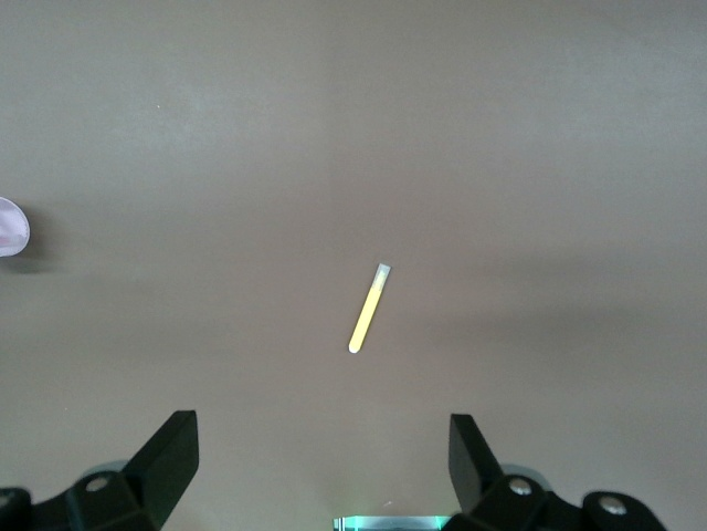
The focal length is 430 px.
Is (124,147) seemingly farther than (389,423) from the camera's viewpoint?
No

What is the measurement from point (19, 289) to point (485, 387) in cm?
68.1

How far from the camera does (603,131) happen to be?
0.535m

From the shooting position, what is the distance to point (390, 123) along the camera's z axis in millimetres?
540

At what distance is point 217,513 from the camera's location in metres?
0.672

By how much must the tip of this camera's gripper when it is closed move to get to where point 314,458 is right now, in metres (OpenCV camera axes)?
(-0.053, 0.231, 0.484)

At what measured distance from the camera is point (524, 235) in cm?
56.7

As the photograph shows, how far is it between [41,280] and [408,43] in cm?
59.1

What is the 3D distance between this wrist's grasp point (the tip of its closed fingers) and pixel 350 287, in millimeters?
426

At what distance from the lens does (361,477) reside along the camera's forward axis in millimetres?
654

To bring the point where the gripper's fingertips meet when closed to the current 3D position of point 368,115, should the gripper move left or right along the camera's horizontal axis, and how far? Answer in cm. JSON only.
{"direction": "right", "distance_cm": 2.6}

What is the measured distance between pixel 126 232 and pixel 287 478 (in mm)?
434

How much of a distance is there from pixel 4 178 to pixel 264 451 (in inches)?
20.67

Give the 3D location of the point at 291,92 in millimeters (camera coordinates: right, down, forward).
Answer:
(-82, -219, 535)

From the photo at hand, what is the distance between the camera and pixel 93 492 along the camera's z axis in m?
0.101

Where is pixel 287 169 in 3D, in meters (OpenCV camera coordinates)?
(-0.089, -0.127, 0.557)

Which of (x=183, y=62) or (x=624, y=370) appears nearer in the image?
(x=183, y=62)

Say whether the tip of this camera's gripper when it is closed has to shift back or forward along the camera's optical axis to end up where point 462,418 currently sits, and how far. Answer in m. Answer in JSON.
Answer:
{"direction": "back", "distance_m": 0.023}

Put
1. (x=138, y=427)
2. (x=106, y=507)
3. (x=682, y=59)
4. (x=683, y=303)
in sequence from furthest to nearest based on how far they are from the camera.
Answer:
(x=138, y=427) → (x=683, y=303) → (x=682, y=59) → (x=106, y=507)

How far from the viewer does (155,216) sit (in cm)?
57.4

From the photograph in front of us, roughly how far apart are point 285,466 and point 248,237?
0.355m

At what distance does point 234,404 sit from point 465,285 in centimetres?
37.7

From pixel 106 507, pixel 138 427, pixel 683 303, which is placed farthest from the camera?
pixel 138 427

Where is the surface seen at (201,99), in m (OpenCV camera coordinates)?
(-0.196, -0.213, 0.540)

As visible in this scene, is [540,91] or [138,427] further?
[138,427]

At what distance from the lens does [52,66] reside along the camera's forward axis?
0.535 m

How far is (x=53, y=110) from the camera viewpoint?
547 millimetres
